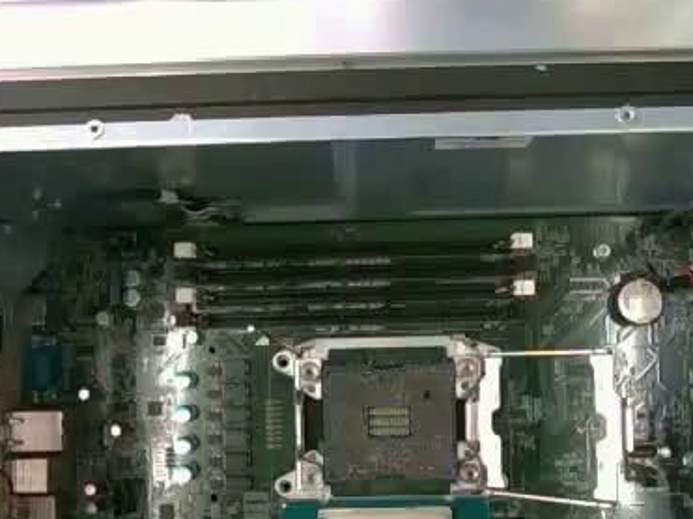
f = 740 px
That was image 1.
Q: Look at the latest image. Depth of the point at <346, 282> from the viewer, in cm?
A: 33.7 cm
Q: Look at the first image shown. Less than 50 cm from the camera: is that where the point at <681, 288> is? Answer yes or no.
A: Yes
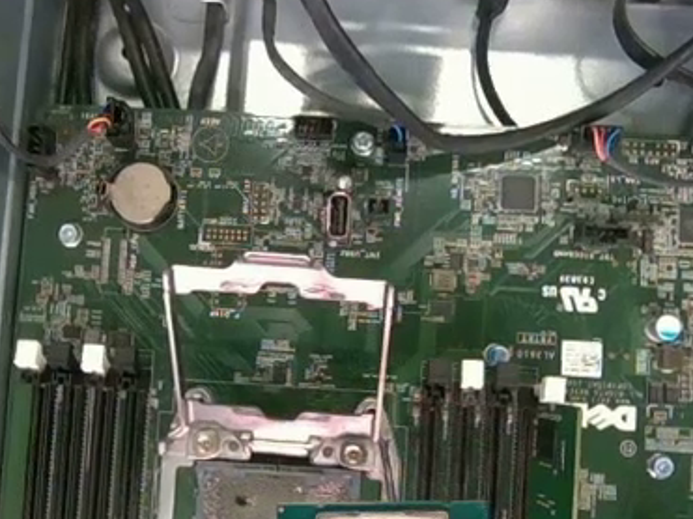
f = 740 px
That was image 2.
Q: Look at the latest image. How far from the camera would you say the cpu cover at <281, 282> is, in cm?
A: 23.9 cm
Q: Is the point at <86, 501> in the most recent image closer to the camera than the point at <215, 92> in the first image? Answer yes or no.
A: No
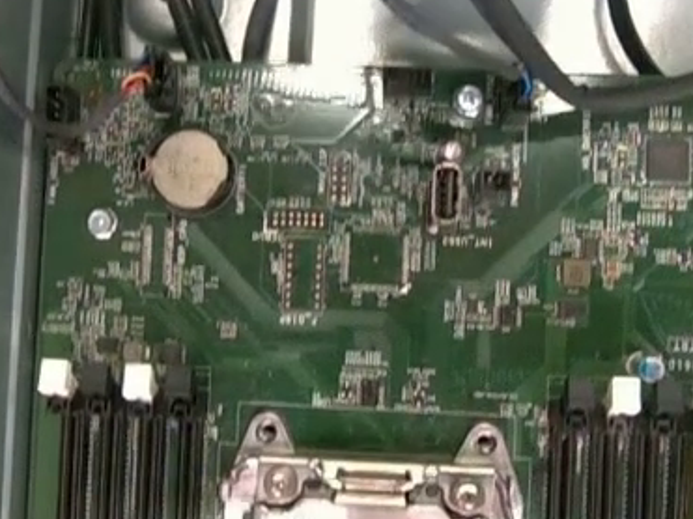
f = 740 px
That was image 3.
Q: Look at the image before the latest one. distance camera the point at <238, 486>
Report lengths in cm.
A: 22.8 cm
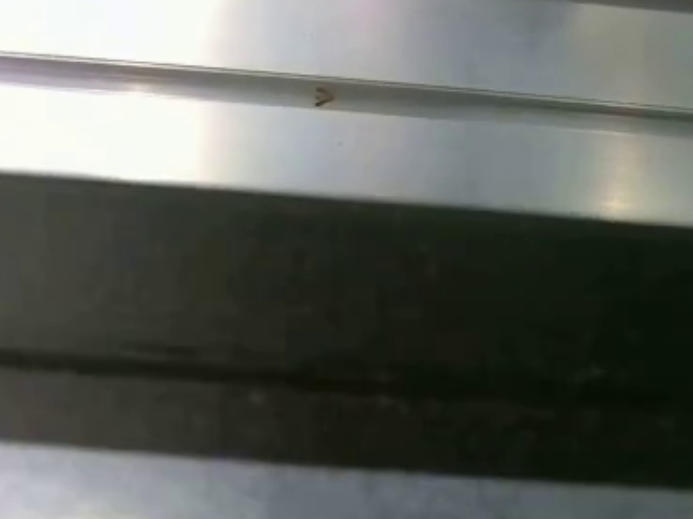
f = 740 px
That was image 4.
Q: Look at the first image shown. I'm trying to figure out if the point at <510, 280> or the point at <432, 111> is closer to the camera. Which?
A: The point at <432, 111>
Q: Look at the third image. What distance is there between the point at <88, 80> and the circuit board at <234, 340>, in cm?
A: 7.9 cm
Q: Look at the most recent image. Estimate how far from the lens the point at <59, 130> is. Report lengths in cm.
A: 21.2 cm
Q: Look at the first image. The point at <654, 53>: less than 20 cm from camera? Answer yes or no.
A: No
